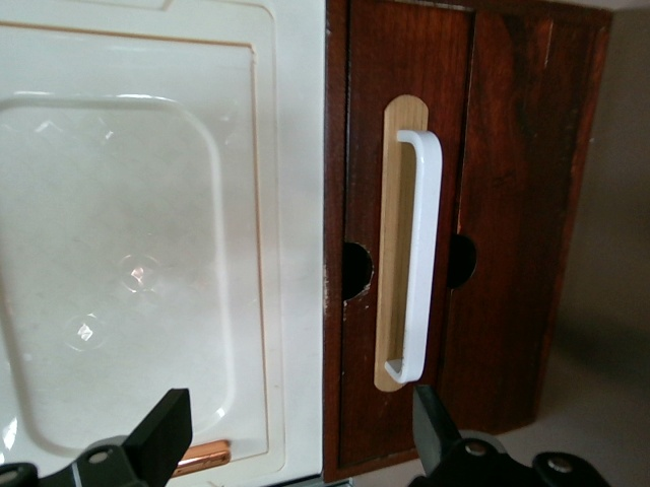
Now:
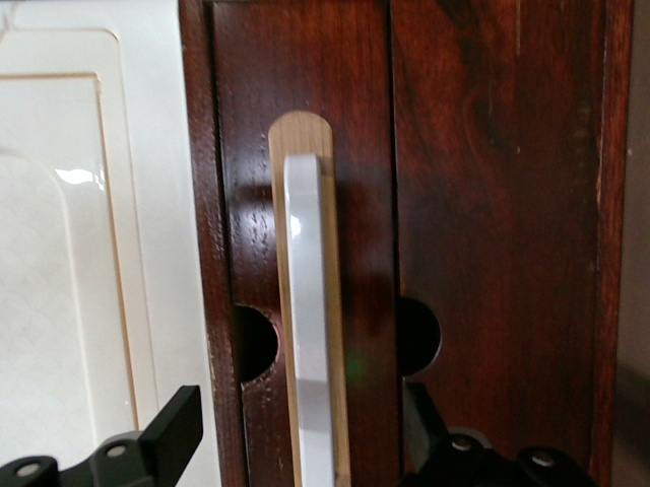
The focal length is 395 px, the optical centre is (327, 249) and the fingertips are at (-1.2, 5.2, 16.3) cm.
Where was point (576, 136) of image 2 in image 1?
[567, 128]
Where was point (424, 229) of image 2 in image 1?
[476, 187]
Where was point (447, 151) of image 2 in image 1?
[496, 133]
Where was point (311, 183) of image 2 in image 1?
[437, 155]
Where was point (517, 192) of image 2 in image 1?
[531, 163]
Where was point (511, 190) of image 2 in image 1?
[528, 162]
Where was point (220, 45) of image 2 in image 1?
[355, 34]
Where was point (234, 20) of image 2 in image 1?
[367, 15]
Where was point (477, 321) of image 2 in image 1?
[498, 250]
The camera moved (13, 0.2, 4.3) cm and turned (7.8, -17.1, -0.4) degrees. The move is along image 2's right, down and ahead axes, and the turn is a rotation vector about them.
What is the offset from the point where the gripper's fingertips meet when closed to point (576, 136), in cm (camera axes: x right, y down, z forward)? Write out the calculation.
Match in image 1: (567, 128)
Lens distortion: small
Corrected for the turn = (567, 128) rotated by (-7.8, 17.1, 0.4) degrees = (758, 163)
Shift in x = 758 - 576 = 182 px
Pixels from centre = 758 - 327 = 431 px
Depth = (focal length * move right - pixels from centre * move ahead) / shift = (395 * 13 - 431 * 4.3) / 182 = (5135 - 1853.3) / 182 = 3281.7 / 182 = 18.0 cm
Right of the camera = (x - centre x) * depth / focal length = (576 - 327) * 18.0 / 395 = 11.3 cm
Down from the camera = (y - centre y) * depth / focal length = (136 - 249) * 18.0 / 395 = -5.1 cm
Offset = (right, down, depth) - fingertips = (11.3, -5.1, 18.0) - (-1.2, 5.2, 16.3) = (12.5, -10.3, 1.7) cm
Would closing now pinch that exact spot? no
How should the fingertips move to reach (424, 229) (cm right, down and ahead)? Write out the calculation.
Match in image 1: (476, 187)
Lens distortion: small
Corrected for the turn = (476, 187) rotated by (-7.8, 17.1, 0.4) degrees = (630, 237)
Shift in x = 630 - 424 = 206 px
Pixels from centre = 630 - 327 = 303 px
Depth = (focal length * move right - pixels from centre * move ahead) / shift = (395 * 13 - 303 * 4.3) / 206 = (5135 - 1302.9) / 206 = 3832.1 / 206 = 18.6 cm
Right of the camera = (x - centre x) * depth / focal length = (424 - 327) * 18.6 / 395 = 4.6 cm
Down from the camera = (y - centre y) * depth / focal length = (229 - 249) * 18.6 / 395 = -0.9 cm
Offset = (right, down, depth) - fingertips = (4.6, -0.9, 18.6) - (-1.2, 5.2, 16.3) = (5.8, -6.1, 2.3) cm
Would closing now pinch that exact spot? no
